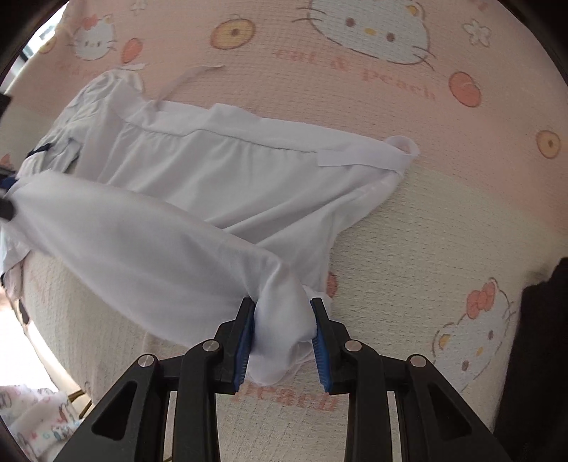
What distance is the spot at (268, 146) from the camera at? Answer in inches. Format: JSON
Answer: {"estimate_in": 7.1}
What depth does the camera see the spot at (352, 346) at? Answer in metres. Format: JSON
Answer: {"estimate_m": 0.079}
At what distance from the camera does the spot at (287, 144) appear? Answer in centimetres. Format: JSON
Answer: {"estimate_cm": 18.2}
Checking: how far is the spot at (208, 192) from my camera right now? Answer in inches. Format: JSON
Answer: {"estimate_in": 7.1}
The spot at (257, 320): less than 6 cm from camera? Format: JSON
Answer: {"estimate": false}
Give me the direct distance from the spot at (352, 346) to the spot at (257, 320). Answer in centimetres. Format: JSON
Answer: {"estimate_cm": 5.1}
